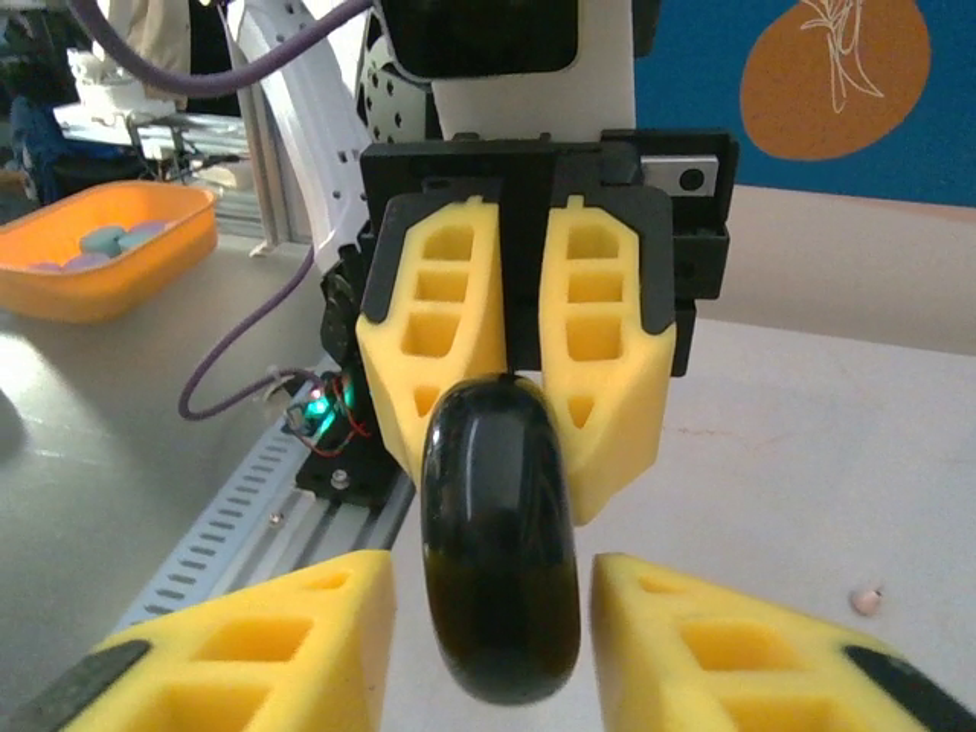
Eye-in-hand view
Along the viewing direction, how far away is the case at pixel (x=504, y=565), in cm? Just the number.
7.4
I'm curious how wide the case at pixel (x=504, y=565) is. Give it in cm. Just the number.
2.0
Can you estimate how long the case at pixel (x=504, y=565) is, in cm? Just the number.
4.6
